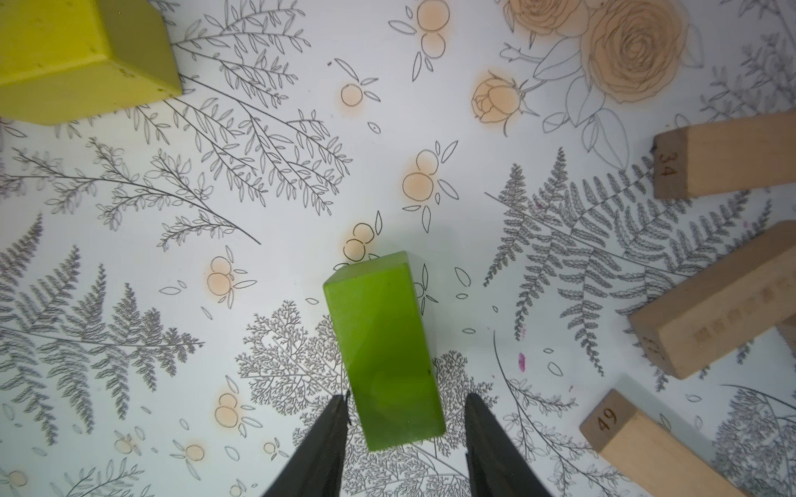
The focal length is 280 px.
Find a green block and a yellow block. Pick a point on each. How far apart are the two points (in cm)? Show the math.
Green block: at (371, 301), depth ~ 9.3 cm
Yellow block: at (87, 57), depth ~ 8.5 cm
Gap in the image plane ~ 11.2 cm
Depth gap = 9.3 - 8.5 = 0.8 cm
Straight-line distance = sqrt(gap in the image plane**2 + depth gap**2) = sqrt(11.2**2 + 0.8**2) = 11.2 cm
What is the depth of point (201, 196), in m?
0.12
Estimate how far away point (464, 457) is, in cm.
6.7
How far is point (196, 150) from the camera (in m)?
0.12
